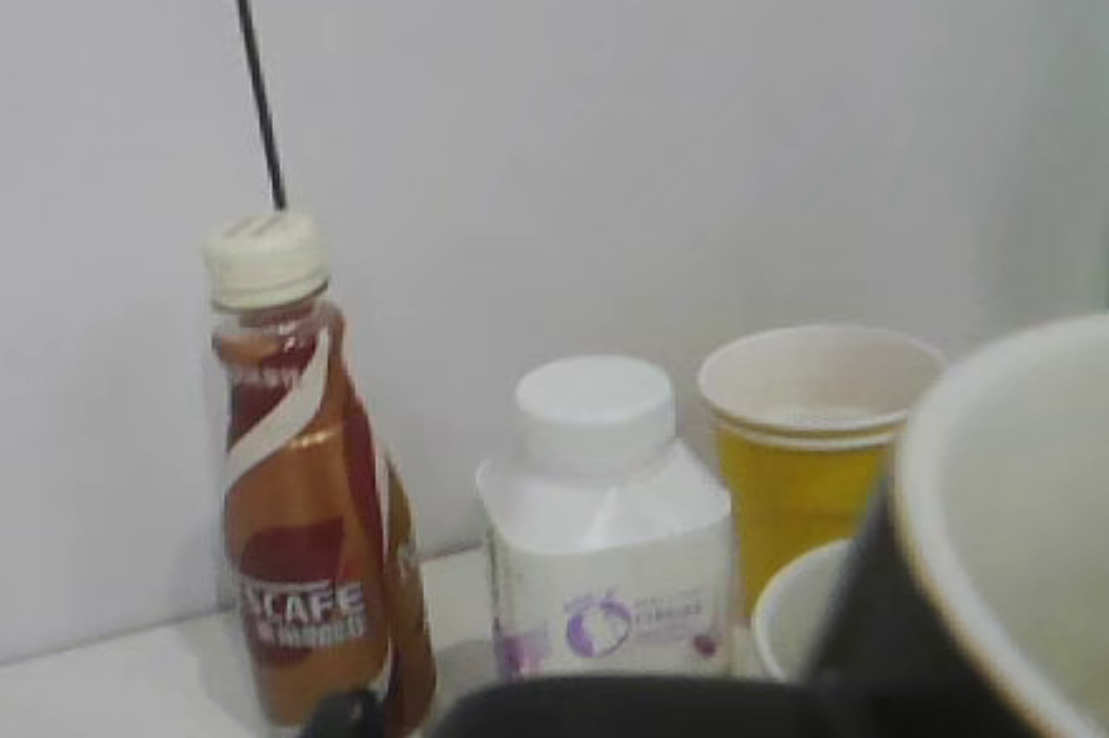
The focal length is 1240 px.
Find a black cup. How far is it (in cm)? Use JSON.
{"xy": [1052, 726], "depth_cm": 6.6}
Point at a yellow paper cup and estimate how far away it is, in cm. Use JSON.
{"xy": [812, 431], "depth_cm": 35.4}
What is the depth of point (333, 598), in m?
0.350
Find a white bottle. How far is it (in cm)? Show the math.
Pixel: (608, 535)
Endpoints: (485, 515), (729, 515)
Apparent span = 729 - 485 = 244 px
True span ≈ 5.9 cm
Depth = focal length * true span / apparent span = 1240 * 5.9 / 244 = 30.0 cm
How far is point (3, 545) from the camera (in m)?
0.435
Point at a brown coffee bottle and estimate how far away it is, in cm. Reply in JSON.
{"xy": [303, 510], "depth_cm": 34.5}
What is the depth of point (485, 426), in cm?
47.0
